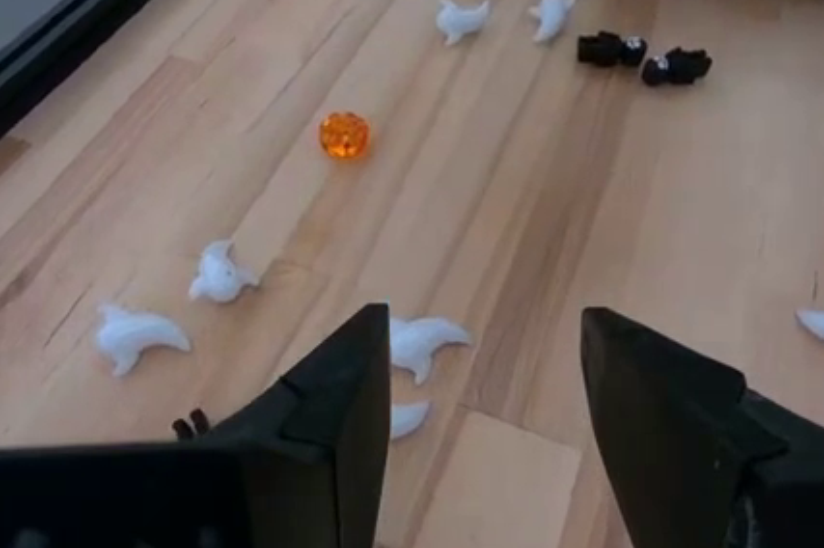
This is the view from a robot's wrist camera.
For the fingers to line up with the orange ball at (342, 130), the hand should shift 62 mm to the left.
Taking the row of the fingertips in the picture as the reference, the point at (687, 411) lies below it.
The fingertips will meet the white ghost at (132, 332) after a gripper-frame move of 130 mm to the left, 58 mm down and 106 mm forward.
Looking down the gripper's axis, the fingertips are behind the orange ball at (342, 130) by 187 mm.
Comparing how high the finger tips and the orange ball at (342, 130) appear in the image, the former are lower.
